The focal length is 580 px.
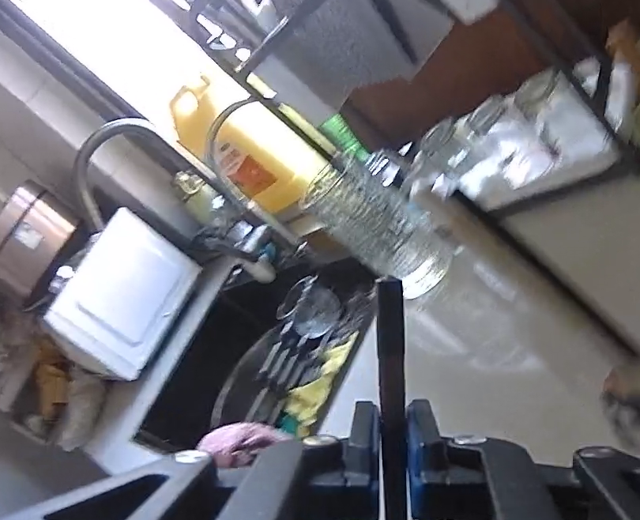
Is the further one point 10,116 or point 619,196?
point 10,116

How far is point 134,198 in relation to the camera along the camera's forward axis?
140.5cm

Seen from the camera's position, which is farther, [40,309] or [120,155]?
[120,155]

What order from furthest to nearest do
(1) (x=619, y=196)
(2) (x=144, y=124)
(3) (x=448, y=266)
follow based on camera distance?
(2) (x=144, y=124) > (3) (x=448, y=266) > (1) (x=619, y=196)

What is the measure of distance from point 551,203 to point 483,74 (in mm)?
148

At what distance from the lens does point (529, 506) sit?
65 mm

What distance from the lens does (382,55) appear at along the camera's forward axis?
502 millimetres

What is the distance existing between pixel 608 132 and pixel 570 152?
0.08 metres

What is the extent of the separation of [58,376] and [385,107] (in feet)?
4.30

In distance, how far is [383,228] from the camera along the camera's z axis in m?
0.58

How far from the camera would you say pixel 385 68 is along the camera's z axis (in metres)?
0.52

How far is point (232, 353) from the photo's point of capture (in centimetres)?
125.6

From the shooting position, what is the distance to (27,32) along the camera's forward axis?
1233 mm

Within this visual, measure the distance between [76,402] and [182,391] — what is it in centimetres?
47.9

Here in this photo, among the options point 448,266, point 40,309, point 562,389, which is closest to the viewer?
point 562,389

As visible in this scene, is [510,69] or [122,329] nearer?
[510,69]

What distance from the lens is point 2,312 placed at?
1.51 meters

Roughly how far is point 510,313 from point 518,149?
19.0cm

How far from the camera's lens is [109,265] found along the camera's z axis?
4.132ft

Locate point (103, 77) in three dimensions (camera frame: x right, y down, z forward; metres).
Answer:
(-0.524, -0.432, 1.290)

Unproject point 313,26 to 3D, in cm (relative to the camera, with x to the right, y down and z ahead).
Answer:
(-0.9, -21.0, 49.9)

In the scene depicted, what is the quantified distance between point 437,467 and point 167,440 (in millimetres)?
1126

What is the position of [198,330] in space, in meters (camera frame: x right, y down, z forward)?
(-0.261, 0.150, 1.232)
